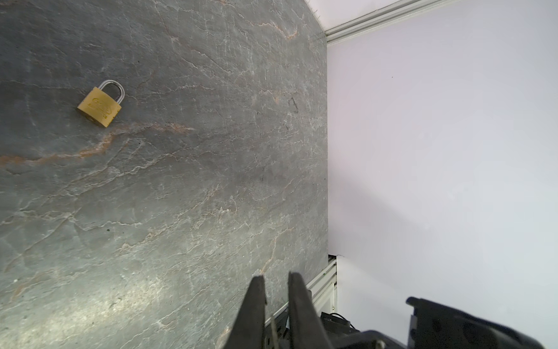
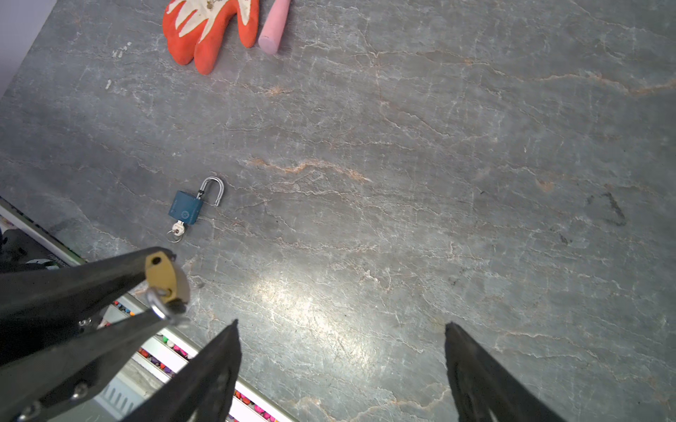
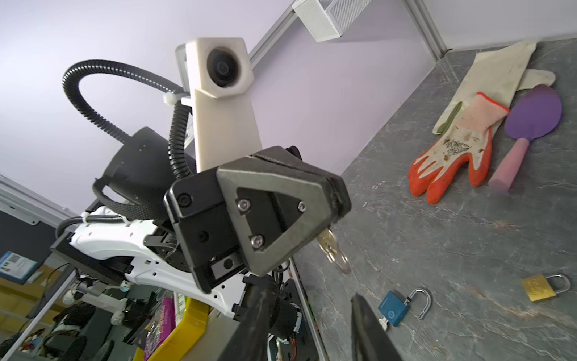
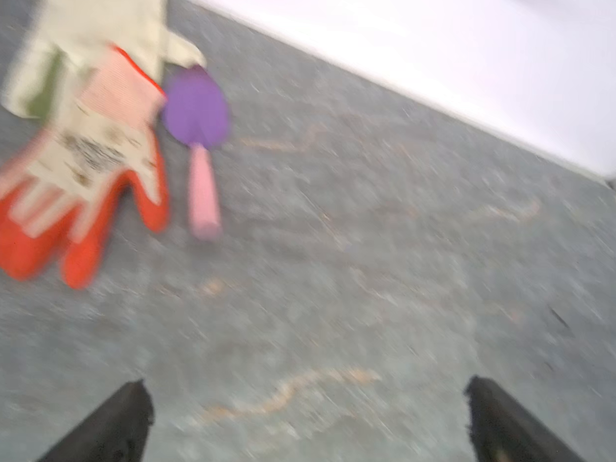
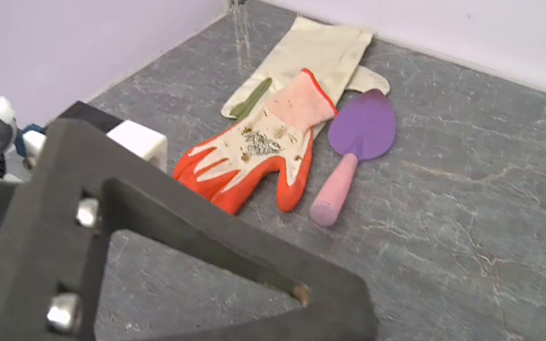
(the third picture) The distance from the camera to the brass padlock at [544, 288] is twenty-six centimetres.
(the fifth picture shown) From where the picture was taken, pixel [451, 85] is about sixty centimetres away.
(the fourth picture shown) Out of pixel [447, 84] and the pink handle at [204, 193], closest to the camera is the pink handle at [204, 193].
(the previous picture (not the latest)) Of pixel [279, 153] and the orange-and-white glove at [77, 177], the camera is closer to the orange-and-white glove at [77, 177].
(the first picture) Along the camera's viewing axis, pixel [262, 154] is forty centimetres out.
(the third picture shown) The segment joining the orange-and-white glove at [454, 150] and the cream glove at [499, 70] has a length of twenty-one centimetres.
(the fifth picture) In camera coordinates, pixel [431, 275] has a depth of forty-one centimetres.
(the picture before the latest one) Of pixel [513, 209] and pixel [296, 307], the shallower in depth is pixel [296, 307].
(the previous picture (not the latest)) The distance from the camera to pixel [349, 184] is forty-three centimetres.
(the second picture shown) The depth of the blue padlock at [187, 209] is thirty-three centimetres.
